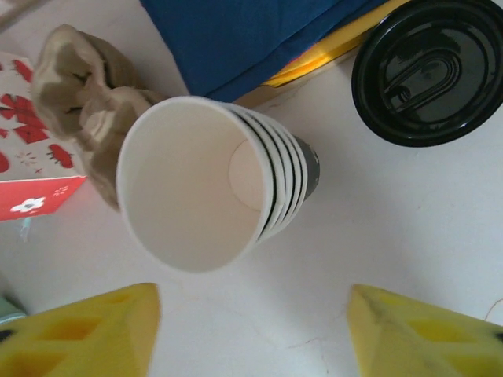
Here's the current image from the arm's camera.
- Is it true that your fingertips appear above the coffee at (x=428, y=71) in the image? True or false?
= False.
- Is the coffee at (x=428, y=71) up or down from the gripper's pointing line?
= Up.
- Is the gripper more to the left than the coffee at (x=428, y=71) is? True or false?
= True.
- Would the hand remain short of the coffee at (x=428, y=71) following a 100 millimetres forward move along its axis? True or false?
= True.
